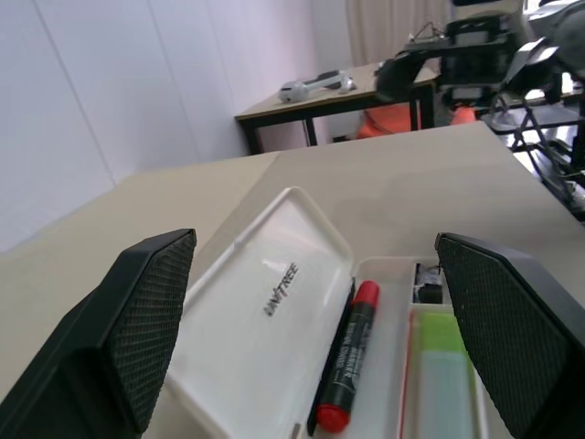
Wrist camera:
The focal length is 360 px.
How far does pixel x=168, y=284 lie from the point of view of this shot? Report lengths in inches. Number only. -> 3.2
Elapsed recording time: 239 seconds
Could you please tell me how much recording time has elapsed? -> The elapsed recording time is 239 seconds.
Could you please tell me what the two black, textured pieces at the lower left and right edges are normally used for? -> They look like gripper fingers, which are normally used for grasping and holding objects.
camera to the case at x=302, y=321 distance pls
Report lengths in inches. Number only. -> 9.7
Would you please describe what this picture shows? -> An open white plastic case on a pale tabletop holds a black marker with red ends and a few other small items, with another table and some blurred equipment in the background.
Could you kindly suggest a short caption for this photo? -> A marker stored in an open white case on a workroom table.
